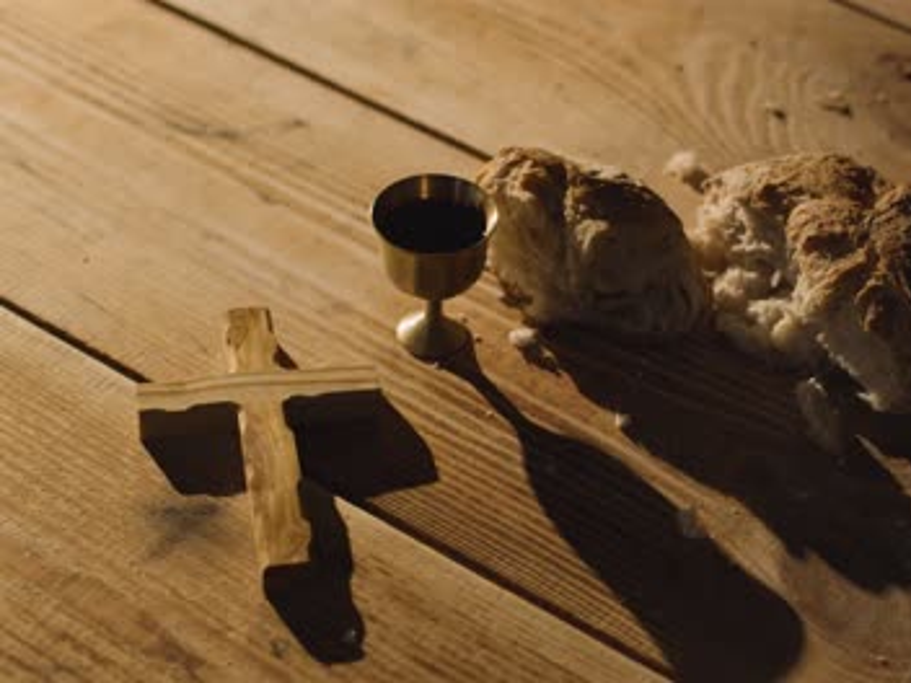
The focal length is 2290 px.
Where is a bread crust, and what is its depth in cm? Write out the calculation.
Location: (588, 247)
Opposite edges: (477, 177), (702, 316)
Span in the image = √((702 - 477)² + (316 - 177)²) = 264 px
Actual span ≈ 9.8 cm
Distance from the camera = focal length · actual span / span in the image = 2290 · 9.8 / 264 = 85.0 cm
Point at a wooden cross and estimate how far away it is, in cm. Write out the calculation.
Location: (257, 425)
Opposite edges: (229, 311), (296, 562)
Span in the image = √((296 - 229)² + (562 - 311)²) = 260 px
Actual span ≈ 9.0 cm
Distance from the camera = focal length · actual span / span in the image = 2290 · 9.0 / 260 = 79.3 cm
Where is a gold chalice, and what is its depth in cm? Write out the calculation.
Location: (433, 252)
Opposite edges: (430, 358), (436, 174)
Span in the image = √((436 - 430)² + (358 - 174)²) = 184 px
Actual span ≈ 6.6 cm
Distance from the camera = focal length · actual span / span in the image = 2290 · 6.6 / 184 = 82.1 cm
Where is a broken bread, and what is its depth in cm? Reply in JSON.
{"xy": [860, 296], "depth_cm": 82.1}
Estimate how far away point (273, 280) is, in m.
0.86
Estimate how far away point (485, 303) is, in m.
0.88
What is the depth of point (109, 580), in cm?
75.9
